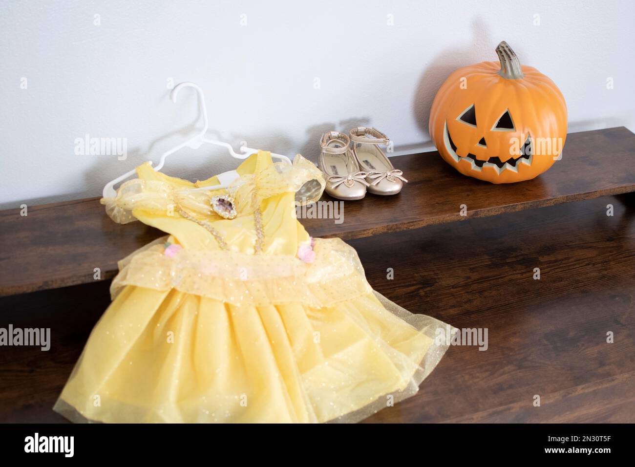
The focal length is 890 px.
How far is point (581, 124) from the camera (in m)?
1.645
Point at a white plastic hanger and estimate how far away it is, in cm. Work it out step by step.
Location: (196, 145)
Edge pixels: (104, 187), (287, 157)
Span in the image = √((287 − 104)² + (187 − 157)²) = 185 px
Real span ≈ 28.5 cm
Distance = focal length × real span ÷ span in the image = 890 × 28.5 ÷ 185 = 137.1 cm
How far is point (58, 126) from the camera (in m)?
1.344
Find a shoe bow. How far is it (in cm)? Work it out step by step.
Location: (386, 175)
Edge pixels: (368, 176), (406, 180)
Span in the image = √((406 − 368)² + (180 − 176)²) = 38 px
Real span ≈ 6.1 cm
Distance = focal length × real span ÷ span in the image = 890 × 6.1 ÷ 38 = 142.9 cm
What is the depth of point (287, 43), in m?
1.385
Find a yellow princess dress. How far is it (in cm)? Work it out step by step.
Location: (241, 313)
Edge pixels: (111, 304), (444, 326)
Span in the image = √((444 − 111)² + (326 − 304)²) = 334 px
Real span ≈ 45.7 cm
Distance = focal length × real span ÷ span in the image = 890 × 45.7 ÷ 334 = 121.8 cm
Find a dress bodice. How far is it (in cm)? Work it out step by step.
Location: (208, 226)
Edge pixels: (107, 207), (319, 198)
Span in the image = √((319 − 107)² + (207 − 198)²) = 212 px
Real span ≈ 30.7 cm
Distance = focal length × real span ÷ span in the image = 890 × 30.7 ÷ 212 = 128.9 cm
